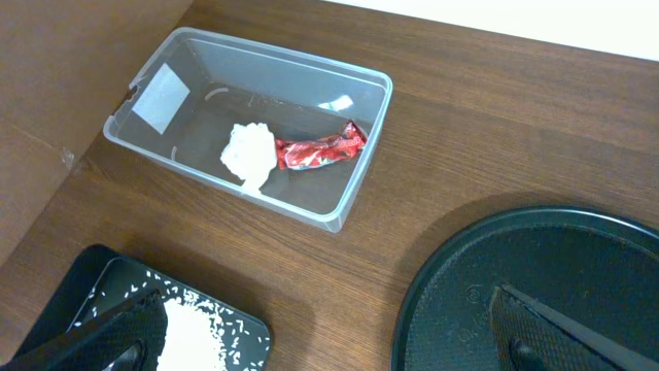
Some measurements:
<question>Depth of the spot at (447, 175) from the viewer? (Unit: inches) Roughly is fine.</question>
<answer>17 in</answer>
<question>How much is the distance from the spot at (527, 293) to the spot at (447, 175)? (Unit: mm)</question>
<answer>160 mm</answer>
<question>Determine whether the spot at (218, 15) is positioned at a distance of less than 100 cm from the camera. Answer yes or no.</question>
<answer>yes</answer>
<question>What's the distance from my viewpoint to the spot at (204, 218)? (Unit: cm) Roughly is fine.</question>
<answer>45 cm</answer>
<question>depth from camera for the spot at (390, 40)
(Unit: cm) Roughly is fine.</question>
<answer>53 cm</answer>
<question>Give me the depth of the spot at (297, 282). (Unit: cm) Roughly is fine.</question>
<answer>40 cm</answer>
